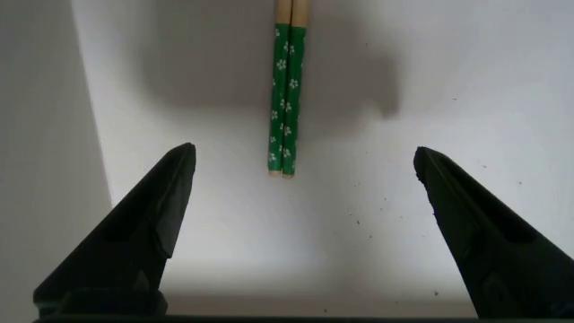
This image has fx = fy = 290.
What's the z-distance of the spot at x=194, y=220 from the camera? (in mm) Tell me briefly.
Estimated at 184 millimeters.
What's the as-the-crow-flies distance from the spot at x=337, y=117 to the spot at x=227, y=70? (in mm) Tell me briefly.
Looks like 65 millimeters.
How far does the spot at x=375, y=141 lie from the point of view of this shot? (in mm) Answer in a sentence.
It's about 169 millimeters away.
